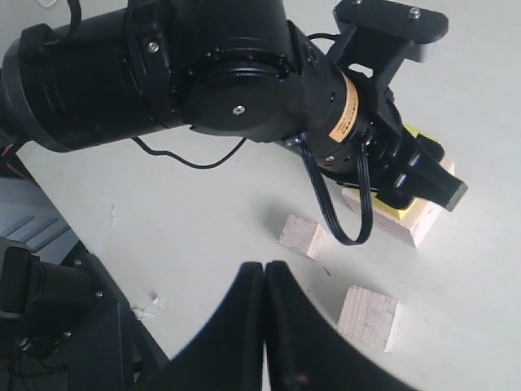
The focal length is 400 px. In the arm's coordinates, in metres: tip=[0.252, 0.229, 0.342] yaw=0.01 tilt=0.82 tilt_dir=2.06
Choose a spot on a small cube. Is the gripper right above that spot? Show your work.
Small cube: pixel (369, 317)
Going straight down, the gripper lands at: (400, 319)
Offset right in the picture ≈ -0.026 m
Offset up in the picture ≈ 0.001 m
Picture right, in the arm's axes = (cos(yaw), sin(yaw)) = (cos(0.01), sin(0.01)) = (1.000, 0.010)
Picture up, in the arm's axes = (-sin(yaw), cos(yaw)) = (-0.010, 1.000)
Move = offset right * picture right + offset up * picture up = -0.026 * (1.000, 0.010) + 0.001 * (-0.010, 1.000) = (-0.026, 0.001) m
New position = tip + move = (0.252, 0.229) + (-0.026, 0.001) = (0.226, 0.230) m
Length of the move = sqrt((-0.026)^2 + 0.001^2) = 0.026 m
Lined up (within 0.02 m)? 0.026 >= 0.02, so no
